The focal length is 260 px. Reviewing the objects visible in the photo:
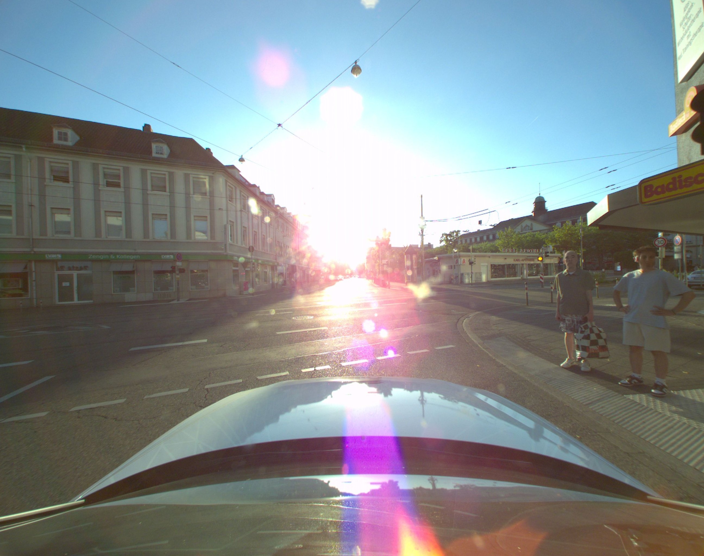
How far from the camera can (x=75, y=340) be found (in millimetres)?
7007

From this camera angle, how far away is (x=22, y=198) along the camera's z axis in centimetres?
1832

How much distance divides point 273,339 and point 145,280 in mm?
20802

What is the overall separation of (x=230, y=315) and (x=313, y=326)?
470 cm

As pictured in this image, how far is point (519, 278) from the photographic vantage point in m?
39.2

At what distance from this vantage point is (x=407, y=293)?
19975 millimetres

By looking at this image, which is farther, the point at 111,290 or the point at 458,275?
the point at 458,275

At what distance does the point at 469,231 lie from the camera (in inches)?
1014

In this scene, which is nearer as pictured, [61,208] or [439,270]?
[61,208]

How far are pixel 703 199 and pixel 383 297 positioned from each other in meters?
12.9

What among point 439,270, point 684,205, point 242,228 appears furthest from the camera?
point 439,270

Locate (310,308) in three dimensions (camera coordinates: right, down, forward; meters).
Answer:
(-2.17, 1.46, 12.21)

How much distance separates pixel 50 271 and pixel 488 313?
92.9 ft

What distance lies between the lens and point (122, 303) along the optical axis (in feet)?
65.6

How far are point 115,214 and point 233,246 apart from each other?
28.3ft

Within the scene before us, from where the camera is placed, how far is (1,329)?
9160 millimetres

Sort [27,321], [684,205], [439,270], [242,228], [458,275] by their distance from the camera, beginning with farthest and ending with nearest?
[439,270], [458,275], [242,228], [27,321], [684,205]

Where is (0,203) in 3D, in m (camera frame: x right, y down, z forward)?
(-24.15, -4.86, 17.87)

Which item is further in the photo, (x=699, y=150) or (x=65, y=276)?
(x=65, y=276)

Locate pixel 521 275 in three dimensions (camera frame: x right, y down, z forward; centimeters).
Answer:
(2488, -19, 3985)

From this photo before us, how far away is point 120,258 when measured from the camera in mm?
20069

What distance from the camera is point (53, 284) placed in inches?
742

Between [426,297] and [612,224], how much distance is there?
8.95 metres
